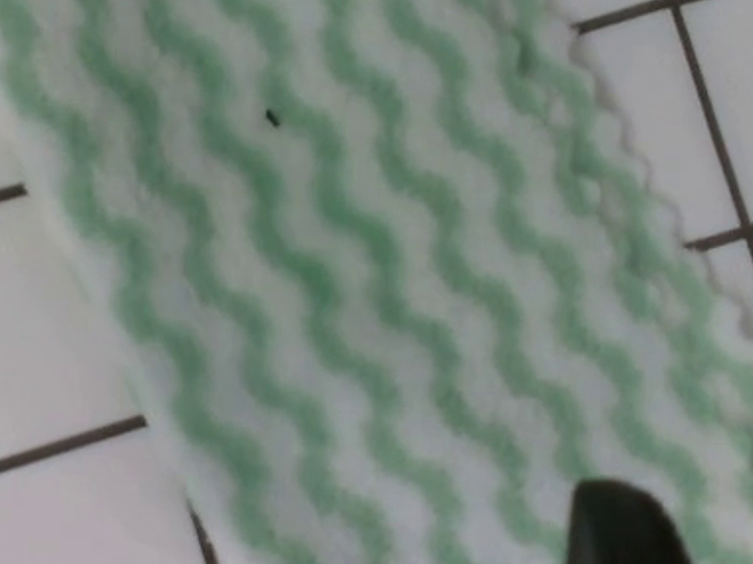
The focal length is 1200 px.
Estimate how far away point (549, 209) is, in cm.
23.7
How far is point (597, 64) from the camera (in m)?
0.241
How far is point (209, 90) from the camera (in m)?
0.227
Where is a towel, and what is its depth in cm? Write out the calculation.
Location: (263, 42)
Opposite edges: (136, 374), (612, 118)
Apparent span = √((612 - 136)² + (374 - 118)²) = 540 px
Physical span ≈ 10.6 cm
Distance = focal length × physical span / apparent span = 1200 × 10.6 / 540 = 23.6 cm
